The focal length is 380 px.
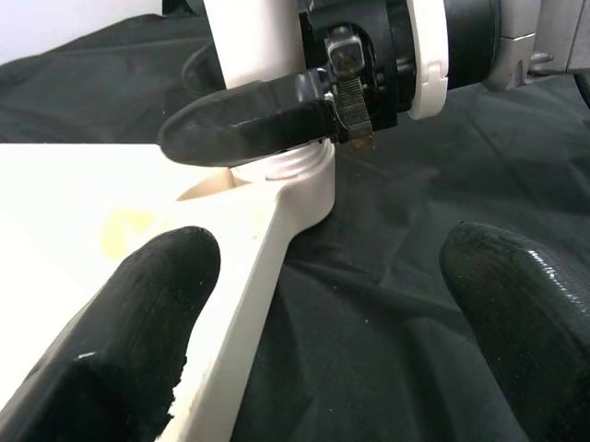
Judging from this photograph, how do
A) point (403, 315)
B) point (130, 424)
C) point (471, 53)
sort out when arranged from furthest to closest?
point (403, 315) → point (471, 53) → point (130, 424)

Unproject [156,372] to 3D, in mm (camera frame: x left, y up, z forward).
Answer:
(24, -26, 66)

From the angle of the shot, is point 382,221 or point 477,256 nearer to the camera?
point 477,256

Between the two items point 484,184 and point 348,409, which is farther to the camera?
point 484,184

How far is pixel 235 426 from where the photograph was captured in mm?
142

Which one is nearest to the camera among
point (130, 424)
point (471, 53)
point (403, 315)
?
point (130, 424)

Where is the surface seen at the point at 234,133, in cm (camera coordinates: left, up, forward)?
(2.0, 3.0, 12.4)

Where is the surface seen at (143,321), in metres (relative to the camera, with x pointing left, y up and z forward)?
(0.026, -0.017, 0.064)

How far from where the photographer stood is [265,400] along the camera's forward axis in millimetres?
150

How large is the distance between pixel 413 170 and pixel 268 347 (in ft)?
0.471

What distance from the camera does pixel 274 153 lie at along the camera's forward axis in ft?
0.426

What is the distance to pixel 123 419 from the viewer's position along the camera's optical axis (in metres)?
0.061

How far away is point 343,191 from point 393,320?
92 millimetres

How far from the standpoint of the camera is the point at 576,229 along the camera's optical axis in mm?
185

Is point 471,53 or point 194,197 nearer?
point 471,53

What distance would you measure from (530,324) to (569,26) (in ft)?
0.369

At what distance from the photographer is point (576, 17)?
0.121m

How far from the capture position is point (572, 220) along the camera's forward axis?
0.622ft

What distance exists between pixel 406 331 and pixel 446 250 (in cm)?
7.7

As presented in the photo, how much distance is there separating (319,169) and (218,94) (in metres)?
0.066

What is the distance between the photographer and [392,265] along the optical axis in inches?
7.44

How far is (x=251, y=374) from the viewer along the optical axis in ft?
0.517

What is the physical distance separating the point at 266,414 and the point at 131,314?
0.335 feet
